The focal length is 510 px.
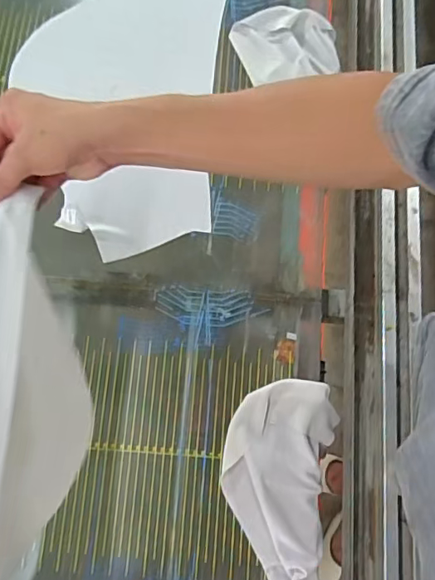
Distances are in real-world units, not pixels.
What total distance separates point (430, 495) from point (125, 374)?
1.228 ft

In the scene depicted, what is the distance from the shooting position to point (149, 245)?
2.283 ft

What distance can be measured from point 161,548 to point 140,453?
0.370 feet

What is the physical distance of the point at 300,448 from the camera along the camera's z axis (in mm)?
595

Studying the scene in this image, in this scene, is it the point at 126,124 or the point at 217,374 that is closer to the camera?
the point at 126,124

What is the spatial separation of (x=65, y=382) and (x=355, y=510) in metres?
0.39

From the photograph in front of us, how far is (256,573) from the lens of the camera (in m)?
0.55

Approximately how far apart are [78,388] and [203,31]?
23.03 inches

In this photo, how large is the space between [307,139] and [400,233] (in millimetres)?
352

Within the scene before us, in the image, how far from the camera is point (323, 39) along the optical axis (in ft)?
2.61

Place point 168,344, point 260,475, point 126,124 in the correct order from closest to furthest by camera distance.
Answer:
1. point 126,124
2. point 260,475
3. point 168,344

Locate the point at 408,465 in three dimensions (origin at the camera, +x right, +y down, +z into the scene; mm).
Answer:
(164, 153, 420)

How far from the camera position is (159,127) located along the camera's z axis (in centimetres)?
41.2

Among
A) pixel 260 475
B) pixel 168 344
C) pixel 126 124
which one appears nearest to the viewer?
pixel 126 124

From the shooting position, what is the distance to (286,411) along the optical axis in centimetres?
61.0

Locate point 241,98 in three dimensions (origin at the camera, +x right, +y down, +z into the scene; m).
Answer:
(0.018, -0.146, 0.414)

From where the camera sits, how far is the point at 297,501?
575 millimetres

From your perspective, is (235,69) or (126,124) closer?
(126,124)

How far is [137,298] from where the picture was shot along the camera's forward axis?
698 millimetres

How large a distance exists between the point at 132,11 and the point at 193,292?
0.45 metres

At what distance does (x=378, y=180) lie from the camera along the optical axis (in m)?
0.42

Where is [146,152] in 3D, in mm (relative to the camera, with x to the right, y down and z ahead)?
(-58, -109, 428)

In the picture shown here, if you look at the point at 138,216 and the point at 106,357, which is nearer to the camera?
the point at 106,357
